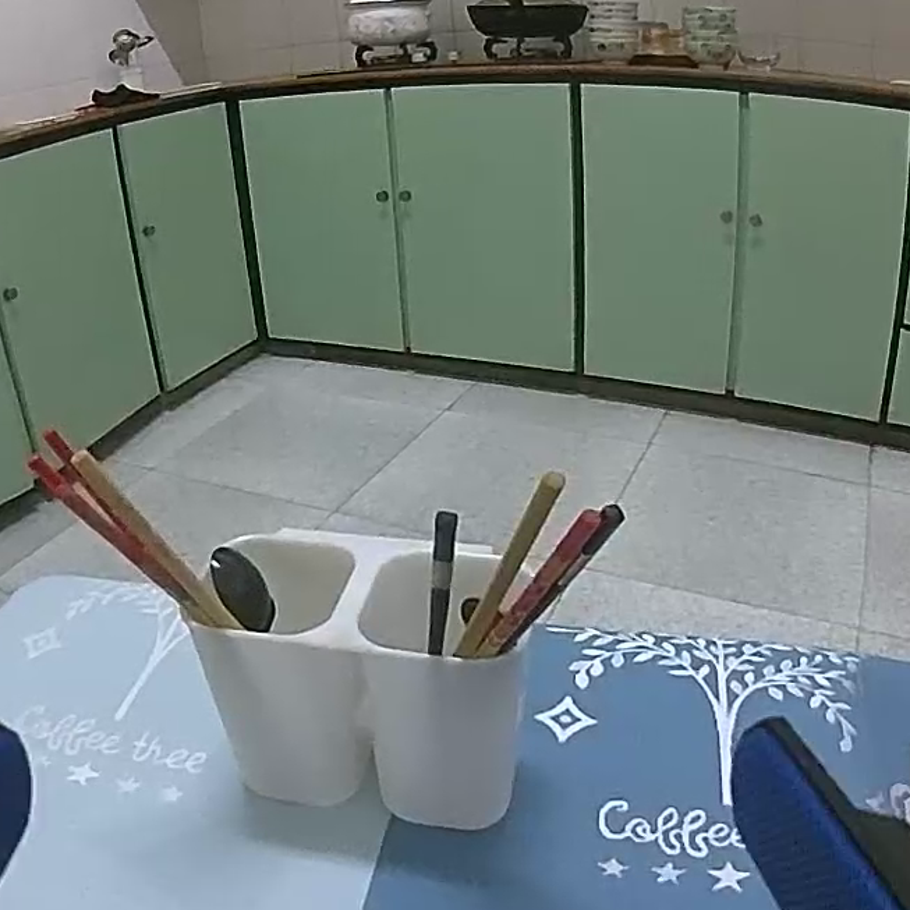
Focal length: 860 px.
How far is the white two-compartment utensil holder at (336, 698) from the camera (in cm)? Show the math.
True size: about 14.2 cm
Edges: (199, 657), (523, 695)
Apparent size = sqrt((523 - 199)^2 + (695 - 657)^2) = 326 px
Depth = focal length * true size / apparent size = 860 * 14.2 / 326 = 37.5 cm
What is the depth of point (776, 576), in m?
1.339
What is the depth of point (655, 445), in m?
1.762
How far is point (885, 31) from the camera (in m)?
1.628
